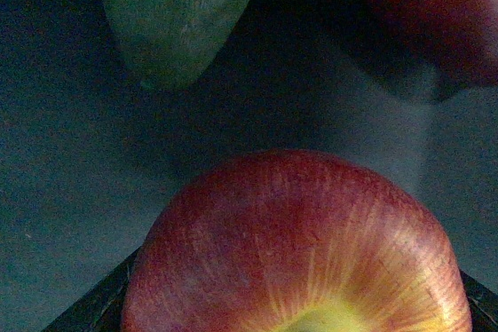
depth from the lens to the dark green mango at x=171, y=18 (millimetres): 107
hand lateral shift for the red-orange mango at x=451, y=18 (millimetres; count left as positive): -52
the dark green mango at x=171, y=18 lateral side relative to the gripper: left
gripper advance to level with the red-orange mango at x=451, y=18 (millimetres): 44
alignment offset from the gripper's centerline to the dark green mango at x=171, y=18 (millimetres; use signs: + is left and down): 34, -59
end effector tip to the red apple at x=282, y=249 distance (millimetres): 40
